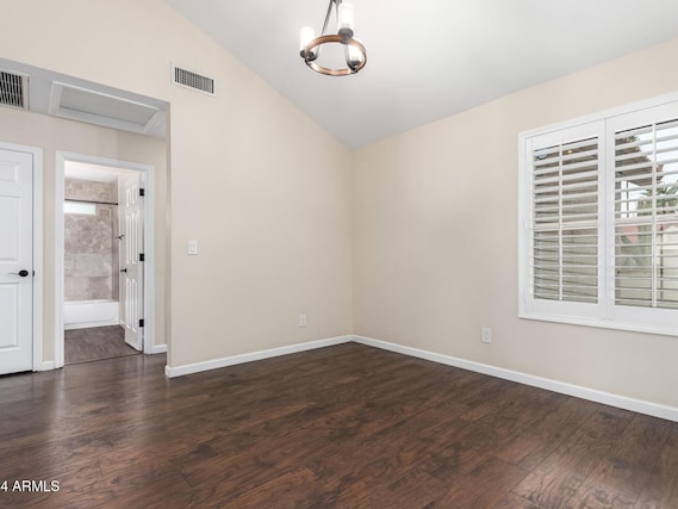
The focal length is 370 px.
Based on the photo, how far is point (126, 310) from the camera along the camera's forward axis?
5.22 m

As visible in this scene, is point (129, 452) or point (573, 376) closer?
point (129, 452)

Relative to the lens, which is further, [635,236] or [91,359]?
[91,359]

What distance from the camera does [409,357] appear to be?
13.7 ft

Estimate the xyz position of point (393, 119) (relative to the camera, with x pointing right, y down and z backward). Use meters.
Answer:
(0.63, -1.54, -4.18)

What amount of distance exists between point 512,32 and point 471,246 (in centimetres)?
183

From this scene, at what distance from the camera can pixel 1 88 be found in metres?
3.30

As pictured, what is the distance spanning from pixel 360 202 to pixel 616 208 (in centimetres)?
292

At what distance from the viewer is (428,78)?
3.45m

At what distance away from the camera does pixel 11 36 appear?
282 centimetres

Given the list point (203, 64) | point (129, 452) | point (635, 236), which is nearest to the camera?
point (129, 452)

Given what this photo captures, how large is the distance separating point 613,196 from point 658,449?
1716 millimetres

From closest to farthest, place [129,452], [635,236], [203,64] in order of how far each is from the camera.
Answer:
[129,452] → [635,236] → [203,64]

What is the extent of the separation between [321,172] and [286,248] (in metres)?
1.11

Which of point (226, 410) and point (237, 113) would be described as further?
point (237, 113)

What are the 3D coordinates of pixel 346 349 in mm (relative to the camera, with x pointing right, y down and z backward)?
(97, 1178, -4551)

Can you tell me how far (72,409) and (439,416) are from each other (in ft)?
8.91

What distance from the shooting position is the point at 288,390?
125 inches

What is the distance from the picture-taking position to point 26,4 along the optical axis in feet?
9.41

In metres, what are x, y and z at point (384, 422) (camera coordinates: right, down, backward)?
(0.31, 1.15, -2.51)

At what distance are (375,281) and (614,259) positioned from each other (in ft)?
8.53

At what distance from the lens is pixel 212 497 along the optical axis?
5.75 feet

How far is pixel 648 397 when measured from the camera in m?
2.52
